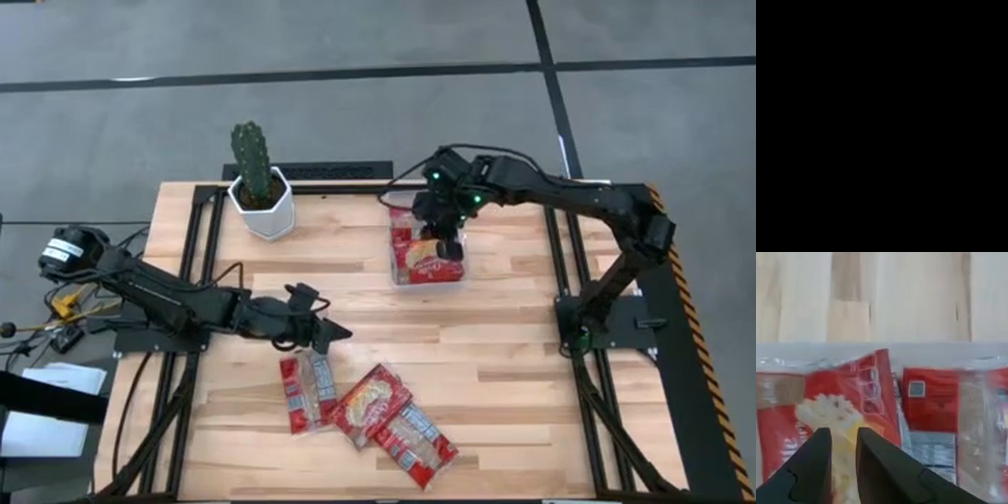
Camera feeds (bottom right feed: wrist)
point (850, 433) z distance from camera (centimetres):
21.0
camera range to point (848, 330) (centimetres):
28.9
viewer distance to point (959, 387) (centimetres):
25.0
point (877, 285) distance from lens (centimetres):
31.0
